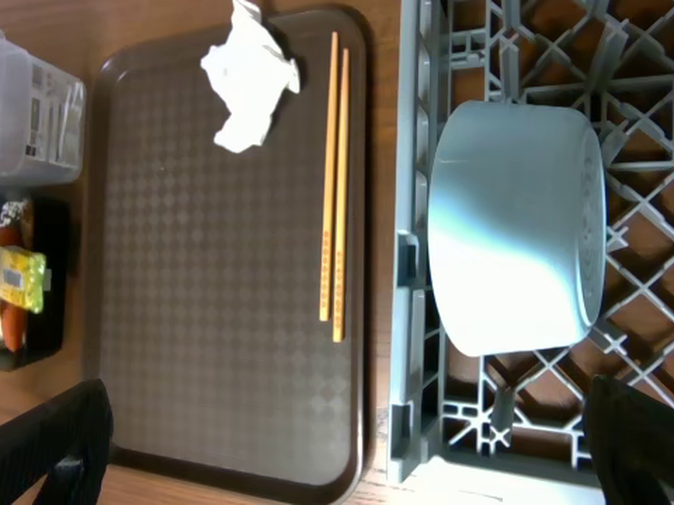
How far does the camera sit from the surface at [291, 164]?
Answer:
15.5 in or so.
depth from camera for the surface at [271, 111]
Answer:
That's 15.6 in.
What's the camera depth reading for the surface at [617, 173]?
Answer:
I'd say 11.5 in.
